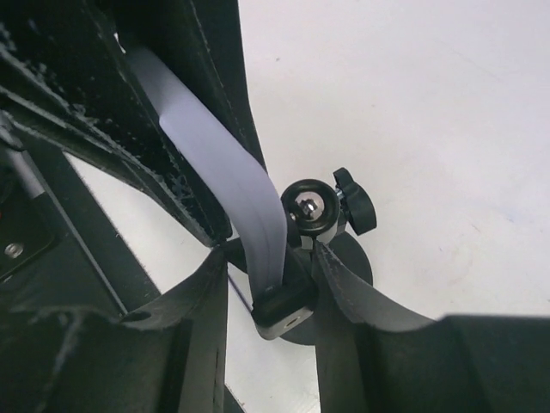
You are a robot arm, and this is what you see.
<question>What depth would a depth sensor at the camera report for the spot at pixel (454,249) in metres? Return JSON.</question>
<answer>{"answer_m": 0.314}</answer>
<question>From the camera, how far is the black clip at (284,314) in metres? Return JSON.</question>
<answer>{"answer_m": 0.124}</answer>
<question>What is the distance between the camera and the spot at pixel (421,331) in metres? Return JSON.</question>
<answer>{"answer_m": 0.042}</answer>
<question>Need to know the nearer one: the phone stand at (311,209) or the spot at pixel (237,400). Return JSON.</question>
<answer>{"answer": "phone stand at (311,209)"}</answer>
